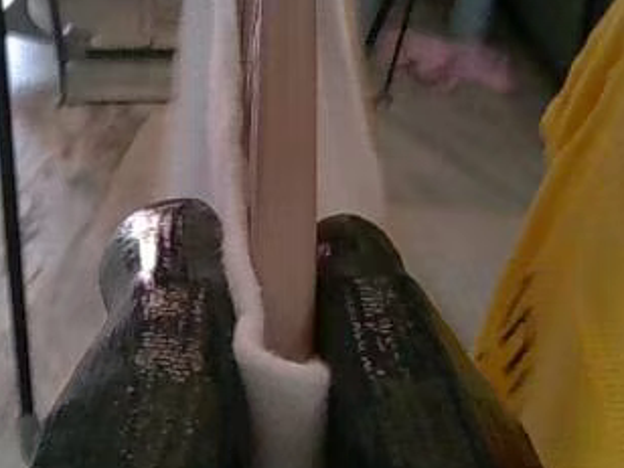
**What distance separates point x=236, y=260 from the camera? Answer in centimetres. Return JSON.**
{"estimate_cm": 7.4}

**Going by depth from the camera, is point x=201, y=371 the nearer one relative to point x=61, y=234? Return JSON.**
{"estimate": true}

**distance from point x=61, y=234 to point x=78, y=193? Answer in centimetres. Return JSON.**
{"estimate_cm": 8.5}

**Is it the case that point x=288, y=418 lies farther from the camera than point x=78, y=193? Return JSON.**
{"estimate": false}

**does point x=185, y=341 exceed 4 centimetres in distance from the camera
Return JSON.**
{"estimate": true}

